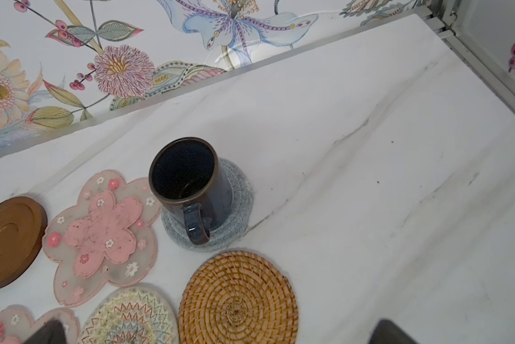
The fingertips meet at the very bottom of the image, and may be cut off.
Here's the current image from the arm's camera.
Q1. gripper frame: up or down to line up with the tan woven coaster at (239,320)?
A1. down

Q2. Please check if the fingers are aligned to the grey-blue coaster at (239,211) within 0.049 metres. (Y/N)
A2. N

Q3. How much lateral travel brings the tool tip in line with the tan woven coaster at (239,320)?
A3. right 2.4 centimetres

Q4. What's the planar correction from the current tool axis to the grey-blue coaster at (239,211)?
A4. right 2.9 centimetres, then down 10.2 centimetres

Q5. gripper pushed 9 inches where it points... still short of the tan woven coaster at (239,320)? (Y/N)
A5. N

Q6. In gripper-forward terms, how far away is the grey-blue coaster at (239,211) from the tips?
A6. about 20.5 centimetres

